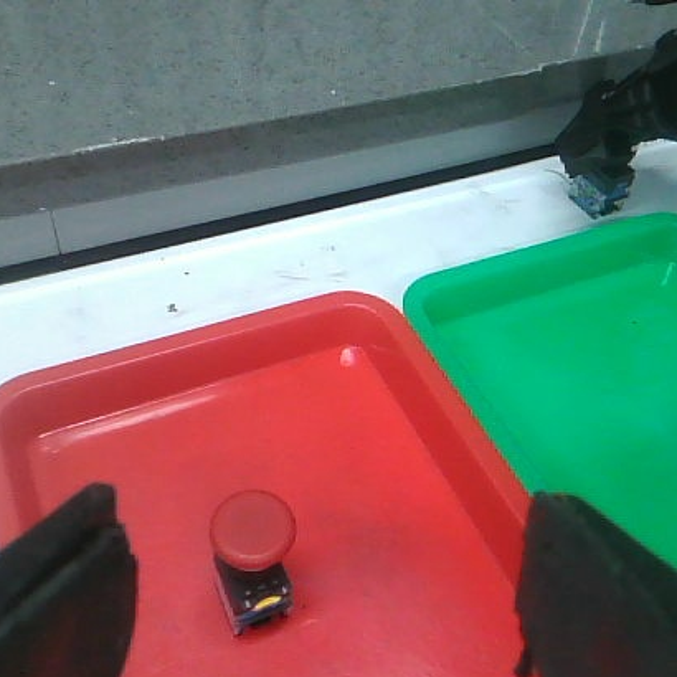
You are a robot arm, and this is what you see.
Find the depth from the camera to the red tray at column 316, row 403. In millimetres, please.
501 millimetres

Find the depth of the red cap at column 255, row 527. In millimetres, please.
357 millimetres

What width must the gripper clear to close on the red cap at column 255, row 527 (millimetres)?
37 millimetres

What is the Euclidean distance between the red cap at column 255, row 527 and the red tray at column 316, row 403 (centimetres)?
15.3 centimetres

